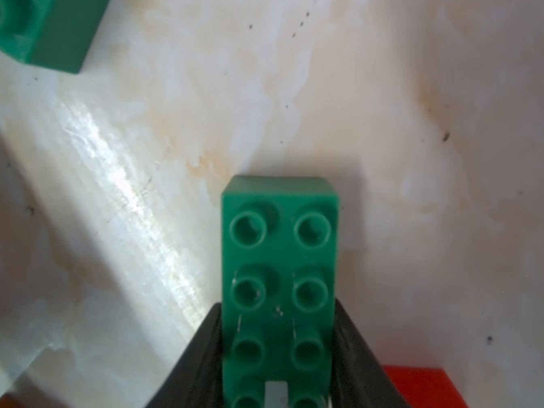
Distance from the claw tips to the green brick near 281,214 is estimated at 4.3 centimeters.
